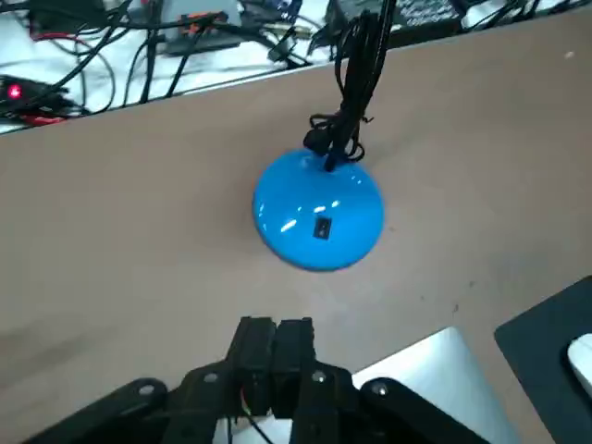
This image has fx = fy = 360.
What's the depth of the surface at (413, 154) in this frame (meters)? 0.434 meters
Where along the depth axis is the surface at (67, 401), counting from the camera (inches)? 11.2 inches
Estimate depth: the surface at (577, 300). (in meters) 0.396 meters
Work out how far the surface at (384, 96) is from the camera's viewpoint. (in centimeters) 46.1 centimeters
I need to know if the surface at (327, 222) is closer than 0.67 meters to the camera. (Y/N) Y
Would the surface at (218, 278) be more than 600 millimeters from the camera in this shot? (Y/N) N
